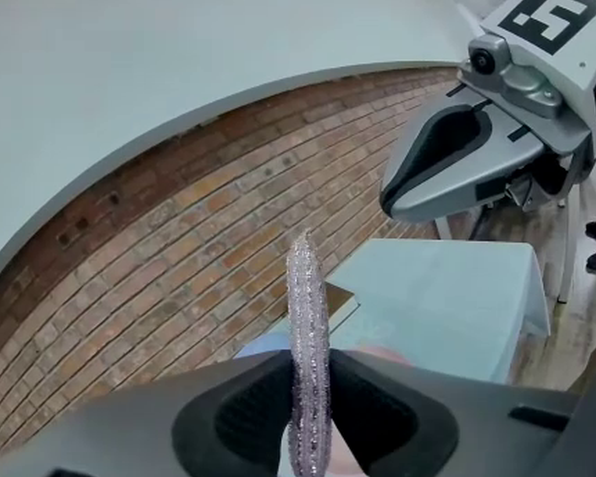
farther of the surface at [438, 221] and the surface at [270, 165] ... The surface at [438, 221].
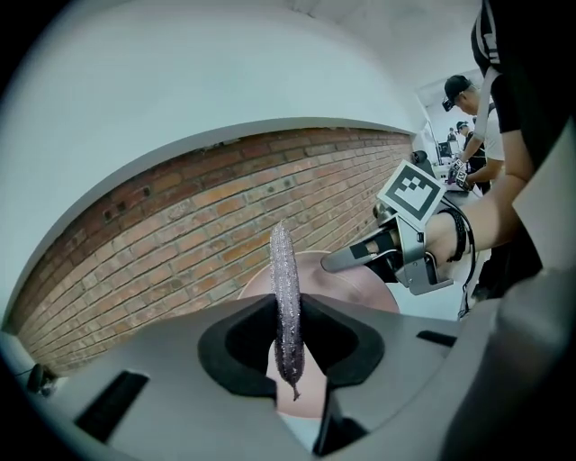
farther of the surface at [307, 151] and the surface at [185, 136] ... The surface at [307, 151].
